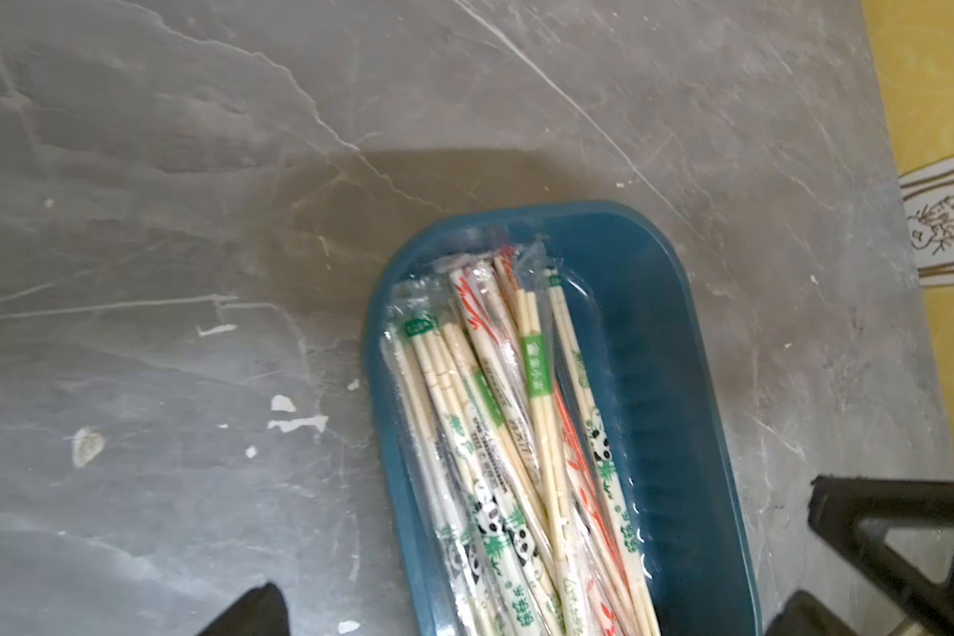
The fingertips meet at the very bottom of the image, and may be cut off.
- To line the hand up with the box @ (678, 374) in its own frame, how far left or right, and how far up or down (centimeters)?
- It's 8.4 cm right and 5.2 cm down in the gripper's frame.
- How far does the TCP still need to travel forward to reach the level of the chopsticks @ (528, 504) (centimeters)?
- Around 12.0 cm to go.
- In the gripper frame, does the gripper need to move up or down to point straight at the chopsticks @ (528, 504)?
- Move down.
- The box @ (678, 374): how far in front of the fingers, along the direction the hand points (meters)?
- It's 0.166 m.
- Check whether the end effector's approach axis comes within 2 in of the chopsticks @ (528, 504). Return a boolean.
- false
